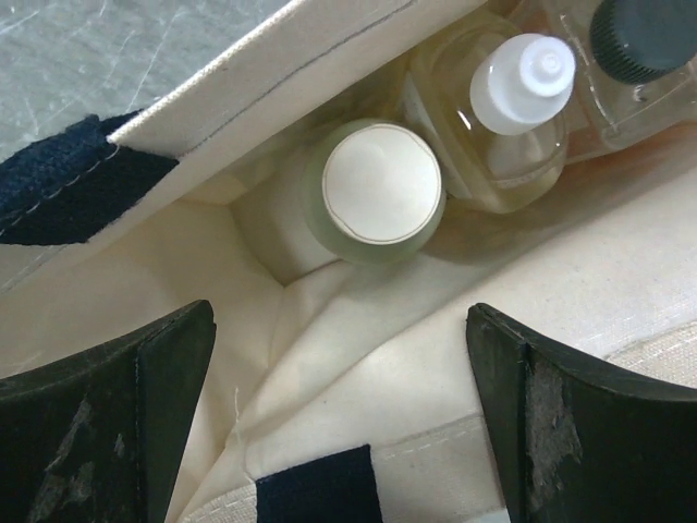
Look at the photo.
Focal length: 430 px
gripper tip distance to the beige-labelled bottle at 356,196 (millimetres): 44
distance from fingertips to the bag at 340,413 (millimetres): 36
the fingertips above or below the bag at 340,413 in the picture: above
